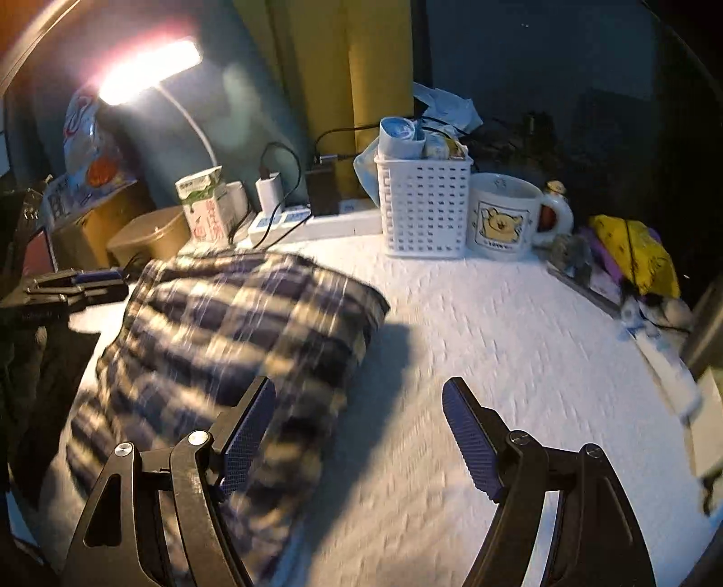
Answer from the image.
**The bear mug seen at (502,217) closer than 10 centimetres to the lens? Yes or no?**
No.

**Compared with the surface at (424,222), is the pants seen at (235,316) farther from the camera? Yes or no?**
No.

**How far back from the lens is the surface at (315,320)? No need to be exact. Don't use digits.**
Eighteen centimetres.

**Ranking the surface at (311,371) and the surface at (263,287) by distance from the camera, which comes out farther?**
The surface at (263,287).

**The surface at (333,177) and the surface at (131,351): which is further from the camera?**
The surface at (333,177).

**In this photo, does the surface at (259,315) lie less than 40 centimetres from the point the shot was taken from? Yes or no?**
Yes.

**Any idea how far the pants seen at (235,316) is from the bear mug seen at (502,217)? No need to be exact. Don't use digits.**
Twenty-seven centimetres.

